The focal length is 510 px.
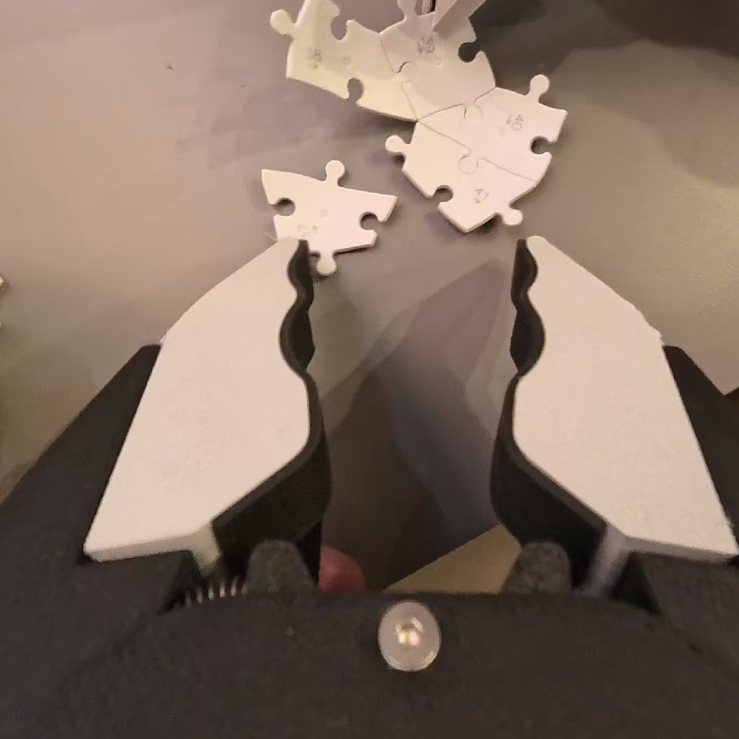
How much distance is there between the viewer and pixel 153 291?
154 mm

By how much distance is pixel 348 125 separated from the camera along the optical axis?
5.82 inches

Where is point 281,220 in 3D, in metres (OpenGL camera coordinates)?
(-0.026, 0.046, -0.148)

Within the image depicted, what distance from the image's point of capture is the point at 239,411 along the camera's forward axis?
0.268 feet

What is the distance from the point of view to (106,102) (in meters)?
0.155

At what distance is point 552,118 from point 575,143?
10 mm

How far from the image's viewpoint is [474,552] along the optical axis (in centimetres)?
14.7

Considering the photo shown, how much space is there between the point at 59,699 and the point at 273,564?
2.1 cm

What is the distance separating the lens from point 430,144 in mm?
142

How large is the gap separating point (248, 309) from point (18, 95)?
0.423 feet

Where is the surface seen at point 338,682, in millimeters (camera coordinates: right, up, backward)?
(-2, -27, -52)

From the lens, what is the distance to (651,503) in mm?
66

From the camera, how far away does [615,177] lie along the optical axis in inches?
5.51

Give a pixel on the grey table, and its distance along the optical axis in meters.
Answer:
[103, 71], 0.155 meters

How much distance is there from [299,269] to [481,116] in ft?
0.250
